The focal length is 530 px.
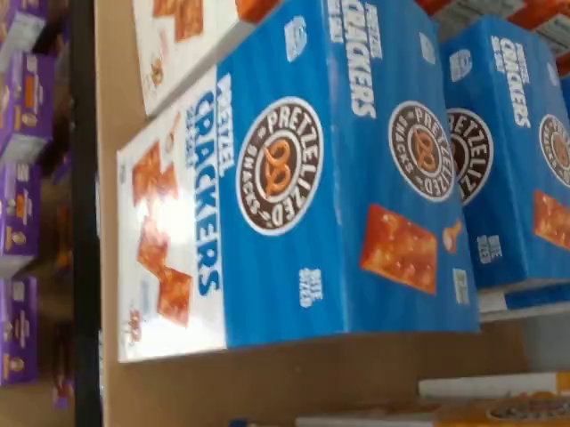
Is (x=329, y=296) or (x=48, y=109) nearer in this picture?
(x=329, y=296)

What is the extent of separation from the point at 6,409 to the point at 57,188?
38.7cm

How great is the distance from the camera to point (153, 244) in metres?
0.304

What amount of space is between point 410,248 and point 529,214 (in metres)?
0.100

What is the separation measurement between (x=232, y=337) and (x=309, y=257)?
60mm

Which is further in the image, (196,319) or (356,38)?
(196,319)

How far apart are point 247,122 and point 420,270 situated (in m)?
0.103

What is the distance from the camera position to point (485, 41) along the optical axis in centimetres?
28.2

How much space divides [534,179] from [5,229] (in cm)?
69.6

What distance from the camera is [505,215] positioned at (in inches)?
10.32

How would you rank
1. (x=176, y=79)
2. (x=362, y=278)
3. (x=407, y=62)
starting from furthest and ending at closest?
(x=176, y=79) > (x=407, y=62) > (x=362, y=278)

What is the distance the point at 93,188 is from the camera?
15.43 inches

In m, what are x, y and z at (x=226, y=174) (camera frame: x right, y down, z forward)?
(-0.031, -0.022, 0.249)

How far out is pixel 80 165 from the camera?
16.07 inches

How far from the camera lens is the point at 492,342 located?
1.880ft

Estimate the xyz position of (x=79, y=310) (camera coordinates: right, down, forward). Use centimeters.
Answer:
(-15.0, 6.1, 38.1)

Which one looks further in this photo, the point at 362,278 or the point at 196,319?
the point at 196,319

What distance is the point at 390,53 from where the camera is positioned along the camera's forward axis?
0.711 ft

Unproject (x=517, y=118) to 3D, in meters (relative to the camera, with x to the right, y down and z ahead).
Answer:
(0.115, -0.054, 0.277)

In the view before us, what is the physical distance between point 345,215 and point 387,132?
0.041m

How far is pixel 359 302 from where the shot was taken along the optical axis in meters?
0.177

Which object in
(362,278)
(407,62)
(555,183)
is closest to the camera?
(362,278)

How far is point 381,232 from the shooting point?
0.618ft
